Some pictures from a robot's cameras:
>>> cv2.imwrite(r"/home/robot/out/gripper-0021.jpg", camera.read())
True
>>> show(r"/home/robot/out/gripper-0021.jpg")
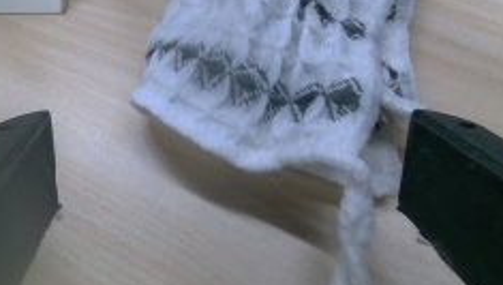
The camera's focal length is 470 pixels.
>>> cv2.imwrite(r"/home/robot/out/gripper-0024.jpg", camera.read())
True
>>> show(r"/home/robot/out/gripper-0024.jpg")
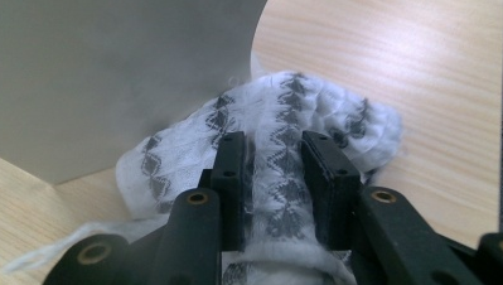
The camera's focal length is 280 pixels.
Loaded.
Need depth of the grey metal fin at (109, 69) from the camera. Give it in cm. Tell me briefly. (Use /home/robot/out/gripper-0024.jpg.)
About 10.4 centimeters.
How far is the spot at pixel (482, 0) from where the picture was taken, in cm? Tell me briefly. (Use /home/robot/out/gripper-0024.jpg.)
Close to 24.4 centimeters.
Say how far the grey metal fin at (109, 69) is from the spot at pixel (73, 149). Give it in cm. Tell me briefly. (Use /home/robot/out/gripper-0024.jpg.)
About 4.3 centimeters apart.
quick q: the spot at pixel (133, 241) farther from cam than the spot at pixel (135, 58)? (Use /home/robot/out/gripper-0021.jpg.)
no
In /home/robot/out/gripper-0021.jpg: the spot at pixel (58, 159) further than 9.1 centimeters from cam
yes
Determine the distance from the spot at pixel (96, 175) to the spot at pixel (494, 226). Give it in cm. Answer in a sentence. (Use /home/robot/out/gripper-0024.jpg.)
It comes to 21.7 centimeters.
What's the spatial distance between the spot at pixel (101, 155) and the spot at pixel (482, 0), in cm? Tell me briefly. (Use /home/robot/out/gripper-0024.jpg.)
33.0 centimeters
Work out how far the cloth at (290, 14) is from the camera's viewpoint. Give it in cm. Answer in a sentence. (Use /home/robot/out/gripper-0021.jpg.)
That's 12.8 centimeters.
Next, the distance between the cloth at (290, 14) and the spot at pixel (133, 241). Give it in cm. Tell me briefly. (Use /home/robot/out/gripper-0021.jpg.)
Close to 7.8 centimeters.
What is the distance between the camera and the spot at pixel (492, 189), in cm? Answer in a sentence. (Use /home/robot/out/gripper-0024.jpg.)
The camera is 15.8 centimeters from the spot at pixel (492, 189).
